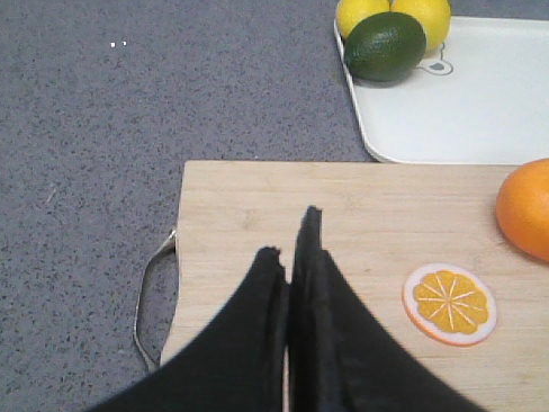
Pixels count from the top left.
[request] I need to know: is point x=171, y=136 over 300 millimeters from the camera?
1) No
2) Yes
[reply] 2
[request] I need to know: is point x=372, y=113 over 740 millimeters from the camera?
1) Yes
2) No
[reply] 2
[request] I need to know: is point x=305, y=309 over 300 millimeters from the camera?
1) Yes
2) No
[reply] 2
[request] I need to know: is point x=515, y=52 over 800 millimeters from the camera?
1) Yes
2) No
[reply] 2
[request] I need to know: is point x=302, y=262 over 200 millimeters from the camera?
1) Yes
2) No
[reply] 2
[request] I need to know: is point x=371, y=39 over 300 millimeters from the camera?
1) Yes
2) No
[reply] 1
